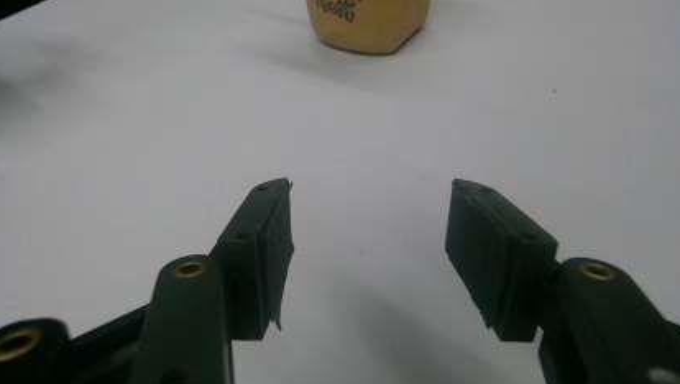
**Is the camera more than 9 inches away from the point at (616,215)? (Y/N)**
N

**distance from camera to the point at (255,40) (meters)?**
0.29 meters

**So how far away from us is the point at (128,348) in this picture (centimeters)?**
6 centimeters

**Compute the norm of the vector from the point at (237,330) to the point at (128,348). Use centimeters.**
2 centimeters

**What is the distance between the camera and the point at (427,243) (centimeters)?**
15 centimeters

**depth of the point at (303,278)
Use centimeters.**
15 centimeters

